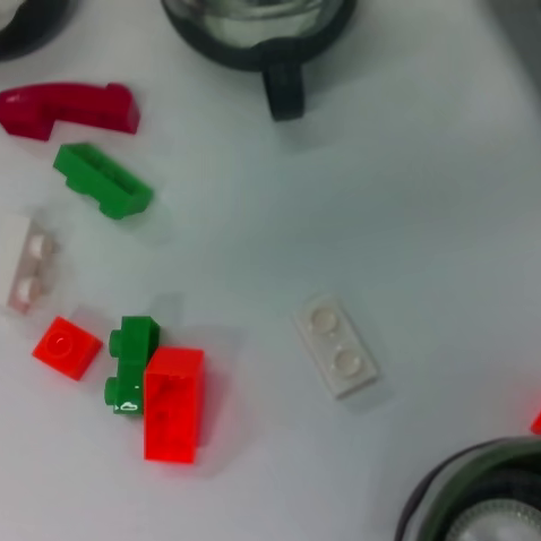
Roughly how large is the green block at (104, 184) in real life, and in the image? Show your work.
True size ≈ 3.4 cm
Edge pixels: (59, 150), (141, 211)
Apparent size = sqrt((141 - 59)^2 + (211 - 150)^2) = 102 px
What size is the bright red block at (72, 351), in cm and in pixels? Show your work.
True size ≈ 1.7 cm
Edge pixels: (46, 335), (90, 363)
Apparent size = sqrt((90 - 46)^2 + (363 - 335)^2) = 52 px
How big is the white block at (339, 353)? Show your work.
True size ≈ 3.3 cm
Edge pixels: (312, 300), (358, 388)
Apparent size = sqrt((358 - 312)^2 + (388 - 300)^2) = 99 px
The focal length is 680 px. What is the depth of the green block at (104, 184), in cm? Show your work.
Depth = focal length * true size / apparent size = 680 * 3.4 / 102 = 22.7 cm
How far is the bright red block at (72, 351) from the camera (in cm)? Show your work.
Depth = focal length * true size / apparent size = 680 * 1.7 / 52 = 22.2 cm
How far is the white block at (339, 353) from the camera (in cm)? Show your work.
Depth = focal length * true size / apparent size = 680 * 3.3 / 99 = 22.7 cm
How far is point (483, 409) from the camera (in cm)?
22.5
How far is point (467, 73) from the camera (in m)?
0.260
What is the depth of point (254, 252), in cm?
24.2
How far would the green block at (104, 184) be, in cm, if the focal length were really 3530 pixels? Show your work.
Depth = focal length * true size / apparent size = 3530 * 3.4 / 102 = 117.7 cm
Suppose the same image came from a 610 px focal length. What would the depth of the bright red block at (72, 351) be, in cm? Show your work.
Depth = focal length * true size / apparent size = 610 * 1.7 / 52 = 19.9 cm
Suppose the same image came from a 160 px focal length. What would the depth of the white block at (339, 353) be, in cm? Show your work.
Depth = focal length * true size / apparent size = 160 * 3.3 / 99 = 5.3 cm
